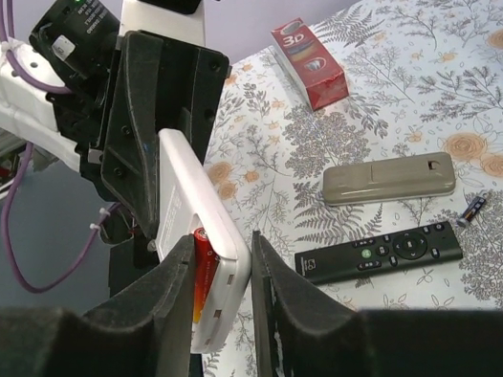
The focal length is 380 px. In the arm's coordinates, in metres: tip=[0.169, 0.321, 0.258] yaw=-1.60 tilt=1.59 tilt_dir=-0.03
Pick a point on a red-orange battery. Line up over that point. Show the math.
Red-orange battery: pixel (206, 257)
Spot straight below the gripper: (225, 243)
Gap right in the picture ≈ -0.006 m
Gap up in the picture ≈ -0.008 m
Picture right, in the arm's axes = (cos(yaw), sin(yaw)) = (cos(-1.60), sin(-1.60)) = (-0.029, -1.000)
Picture up, in the arm's axes = (-sin(yaw), cos(yaw)) = (1.000, -0.029)
Move = gap right × picture right + gap up × picture up = -0.006 × (-0.029, -1.000) + (-0.008) × (1.000, -0.029) = (-0.008, 0.006) m
Target = tip + move = (0.169, 0.321) + (-0.008, 0.006) = (0.161, 0.327) m
Length of the move = √((-0.008)² + 0.006²) = 0.010 m
Lined up before moving (within 0.02 m)? 0.010 < 0.02, so yes
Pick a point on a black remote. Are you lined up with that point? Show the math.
Black remote: pixel (431, 244)
Spot straight below the gripper: (225, 243)
Gap right in the picture ≈ 0.104 m
Gap up in the picture ≈ 0.108 m
Picture right, in the arm's axes = (cos(yaw), sin(yaw)) = (cos(-1.60), sin(-1.60)) = (-0.029, -1.000)
Picture up, in the arm's axes = (-sin(yaw), cos(yaw)) = (1.000, -0.029)
Move = gap right × picture right + gap up × picture up = 0.104 × (-0.029, -1.000) + 0.108 × (1.000, -0.029) = (0.105, -0.107) m
Target = tip + move = (0.169, 0.321) + (0.105, -0.107) = (0.274, 0.214) m
Length of the move = √(0.105² + (-0.107)²) = 0.150 m
Lined up (within 0.02 m)? 0.150 ≥ 0.02, so no
